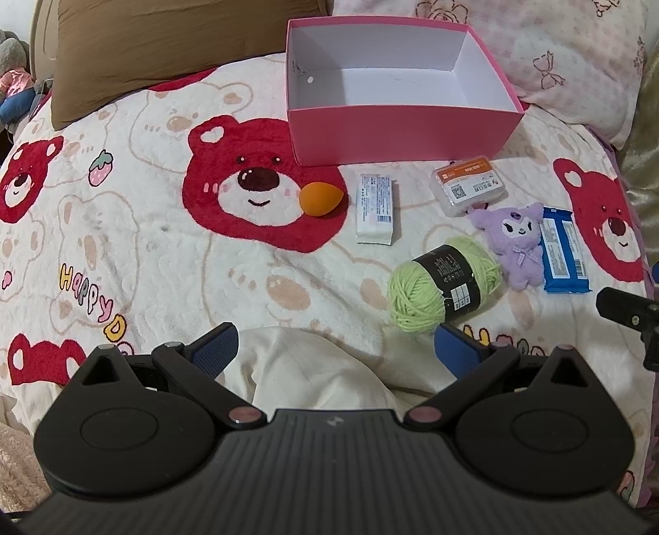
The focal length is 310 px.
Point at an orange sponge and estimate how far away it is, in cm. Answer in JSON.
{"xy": [320, 199], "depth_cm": 34.8}
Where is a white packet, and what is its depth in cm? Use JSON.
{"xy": [376, 209], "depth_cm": 35.0}
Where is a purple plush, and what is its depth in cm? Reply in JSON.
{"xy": [515, 242], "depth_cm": 32.8}
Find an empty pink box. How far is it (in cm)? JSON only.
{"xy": [403, 127], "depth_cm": 33.0}
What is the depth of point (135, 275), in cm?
33.1
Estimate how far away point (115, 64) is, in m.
0.364
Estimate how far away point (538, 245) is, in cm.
33.1
